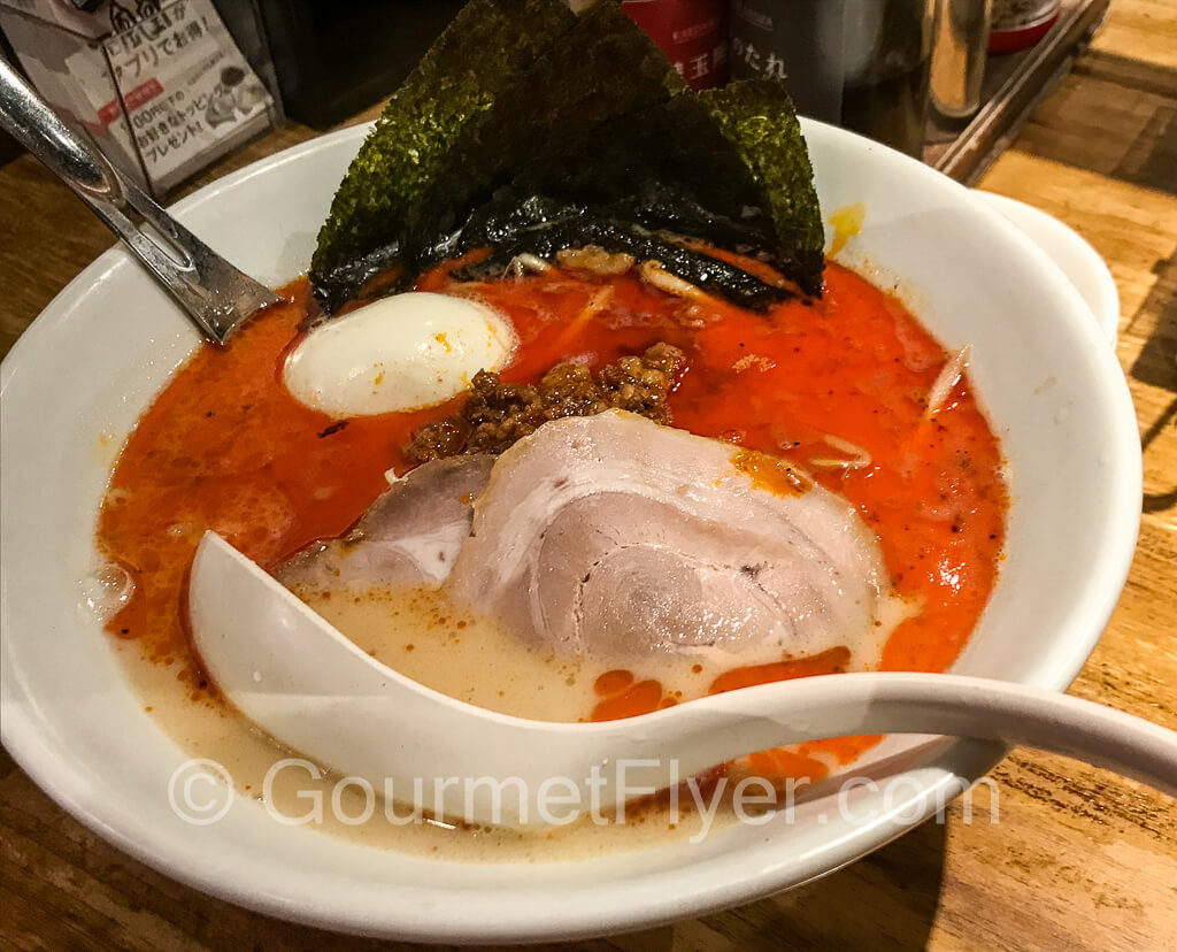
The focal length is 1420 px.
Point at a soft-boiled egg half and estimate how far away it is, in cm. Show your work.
Location: (398, 354)
Opposite edges: (283, 381), (510, 329)
Size in the image = sqrt((510 - 283)^2 + (381 - 329)^2) = 233 px
True size ≈ 5.1 cm
Distance = focal length * true size / size in the image = 1420 * 5.1 / 233 = 31.1 cm
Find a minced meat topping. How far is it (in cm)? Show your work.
Location: (548, 402)
Opposite edges: (405, 447), (681, 365)
Size in the image = sqrt((681 - 405)^2 + (447 - 365)^2) = 288 px
True size ≈ 6.0 cm
Distance = focal length * true size / size in the image = 1420 * 6.0 / 288 = 29.6 cm
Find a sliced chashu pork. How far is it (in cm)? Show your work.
Location: (666, 549)
Opposite edges: (475, 523), (884, 577)
Size in the image = sqrt((884 - 475)^2 + (577 - 523)^2) = 413 px
True size ≈ 7.7 cm
Distance = focal length * true size / size in the image = 1420 * 7.7 / 413 = 26.5 cm
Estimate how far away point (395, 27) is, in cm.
42.8
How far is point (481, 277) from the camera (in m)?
0.331
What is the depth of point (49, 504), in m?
0.280
